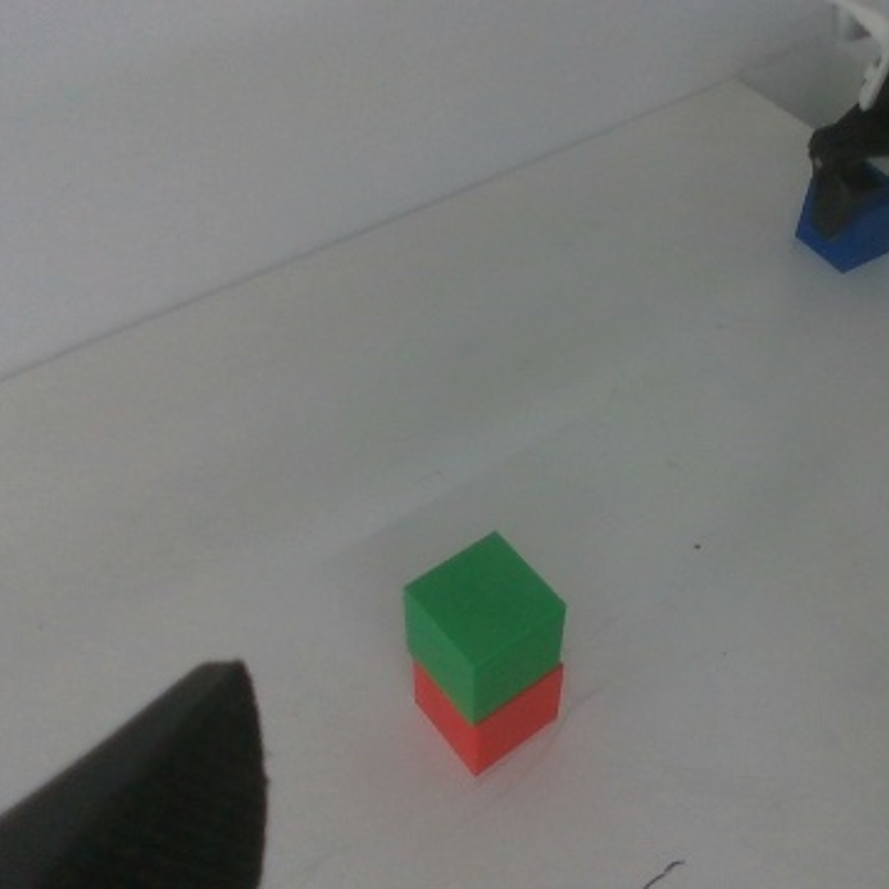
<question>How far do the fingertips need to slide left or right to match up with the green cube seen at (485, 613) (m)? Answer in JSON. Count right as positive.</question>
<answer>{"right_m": -0.041}</answer>
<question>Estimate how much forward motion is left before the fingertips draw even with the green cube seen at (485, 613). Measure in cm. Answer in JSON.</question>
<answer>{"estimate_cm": 31.2}</answer>
